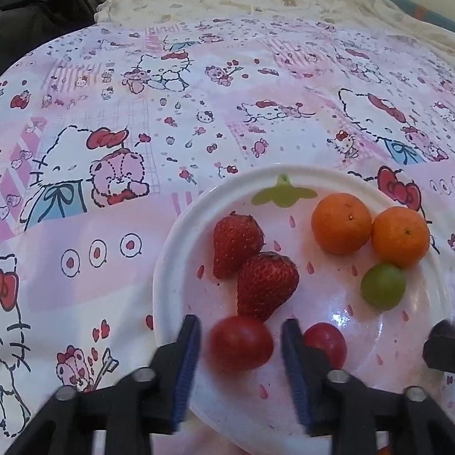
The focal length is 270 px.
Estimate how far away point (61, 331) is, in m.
0.137
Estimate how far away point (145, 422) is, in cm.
6.1
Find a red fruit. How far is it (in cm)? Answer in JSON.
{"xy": [268, 279], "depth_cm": 14.6}
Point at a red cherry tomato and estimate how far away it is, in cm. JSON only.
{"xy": [324, 336], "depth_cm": 13.5}
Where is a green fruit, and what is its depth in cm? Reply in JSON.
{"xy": [384, 281], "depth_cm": 15.4}
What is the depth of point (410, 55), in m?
0.452
